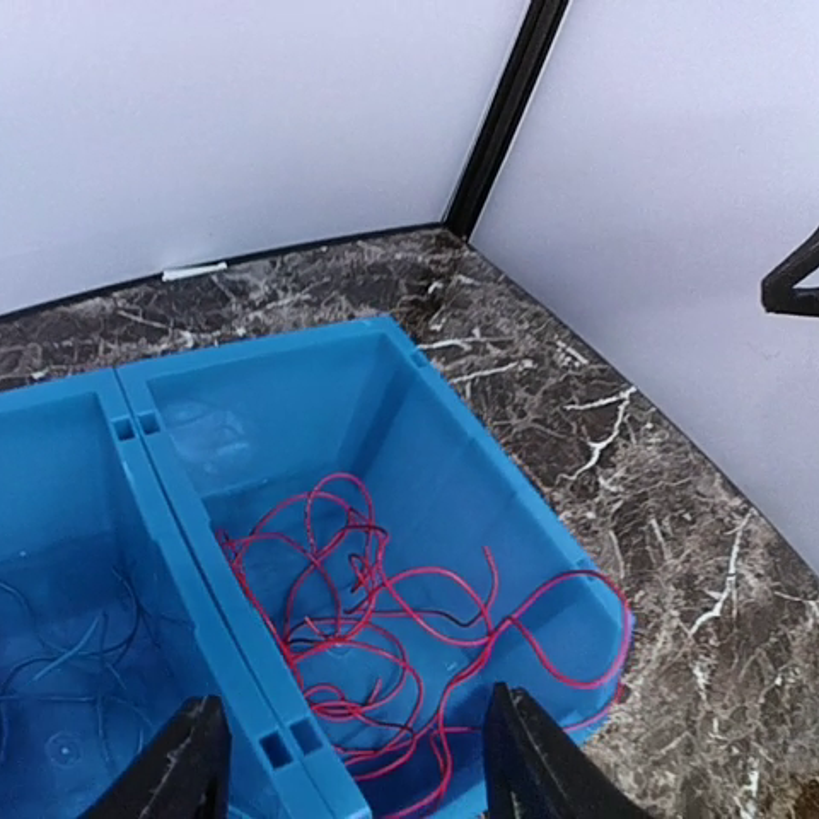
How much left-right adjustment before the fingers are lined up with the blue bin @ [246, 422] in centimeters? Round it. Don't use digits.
Left by five centimetres
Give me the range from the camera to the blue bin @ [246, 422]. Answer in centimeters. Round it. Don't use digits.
Thirty centimetres
